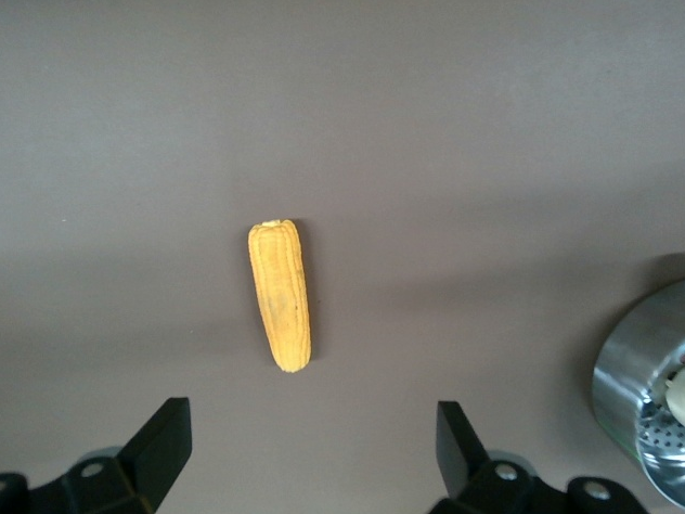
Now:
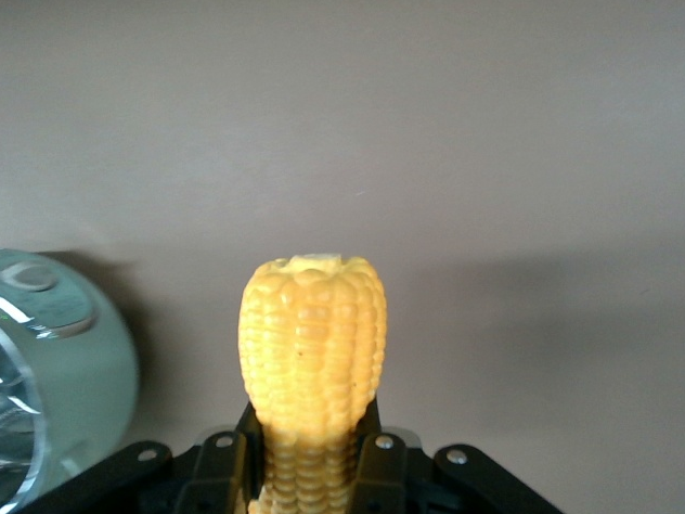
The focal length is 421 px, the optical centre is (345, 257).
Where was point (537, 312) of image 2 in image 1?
[230, 325]
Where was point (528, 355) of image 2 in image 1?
[228, 360]
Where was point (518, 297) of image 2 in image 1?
[213, 313]
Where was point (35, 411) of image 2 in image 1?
out of view
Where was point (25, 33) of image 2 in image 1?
out of view
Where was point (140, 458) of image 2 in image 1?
on the gripper
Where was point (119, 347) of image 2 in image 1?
out of view
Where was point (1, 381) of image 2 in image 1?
out of view
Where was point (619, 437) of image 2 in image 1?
[309, 423]
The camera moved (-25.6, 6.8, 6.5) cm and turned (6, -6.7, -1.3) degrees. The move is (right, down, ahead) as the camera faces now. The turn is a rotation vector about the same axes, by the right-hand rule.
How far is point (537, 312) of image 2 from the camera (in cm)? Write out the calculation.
Match in image 1: (230, 325)
Lens distortion: small
Without the rotation = (230, 325) rotated by (-6, 6.7, 1.3) degrees = (278, 367)
Shift in x = 278 − 537 = -259 px
Pixels from centre = 278 − 345 = -67 px
Depth = (focal length × move right − pixels from centre × move ahead) / shift = (421 × (-25.6) − (-67) × 6.5) / (-259) = (-10777.6 − (-435.5)) / (-259) = -10342.1 / (-259) = 39.9 cm
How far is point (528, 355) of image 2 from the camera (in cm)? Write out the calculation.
Match in image 1: (228, 360)
Lens distortion: small
Without the rotation = (228, 360) rotated by (-6, 6.7, 1.3) degrees = (274, 403)
Shift in x = 274 − 528 = -254 px
Pixels from centre = 274 − 345 = -71 px
Depth = (focal length × move right − pixels from centre × move ahead) / shift = (421 × (-25.6) − (-71) × 6.5) / (-254) = (-10777.6 − (-461.5)) / (-254) = -10316.1 / (-254) = 40.6 cm
